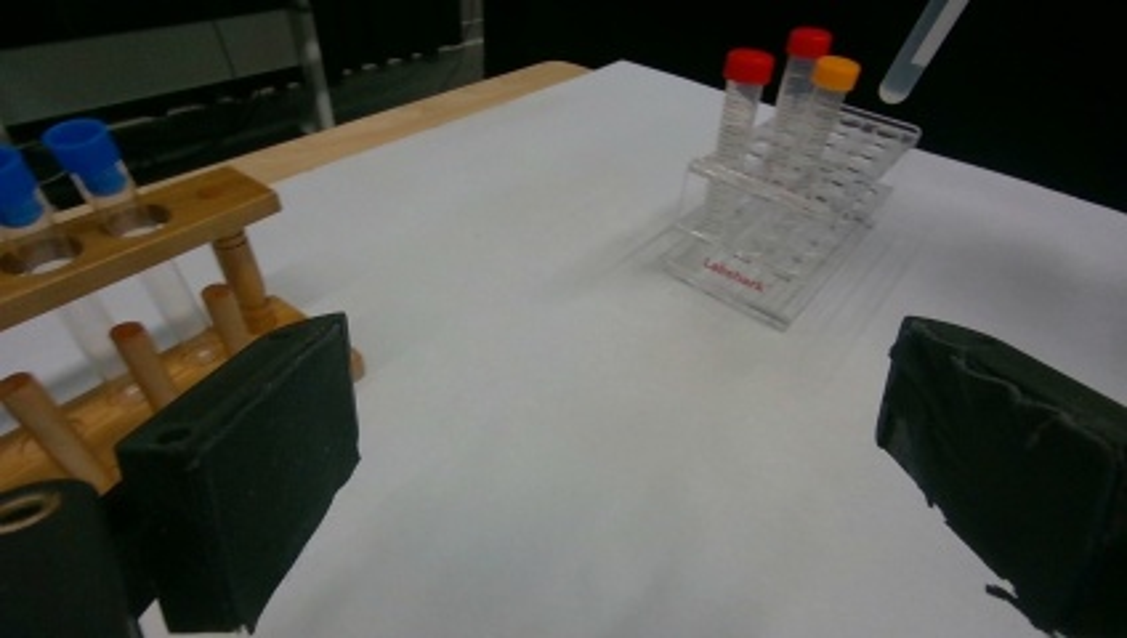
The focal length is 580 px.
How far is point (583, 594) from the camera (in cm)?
20.1
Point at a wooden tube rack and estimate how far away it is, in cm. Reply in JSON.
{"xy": [216, 203], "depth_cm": 22.1}
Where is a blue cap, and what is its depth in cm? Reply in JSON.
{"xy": [81, 139], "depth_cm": 18.3}
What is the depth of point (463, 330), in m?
0.300
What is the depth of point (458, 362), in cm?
28.3
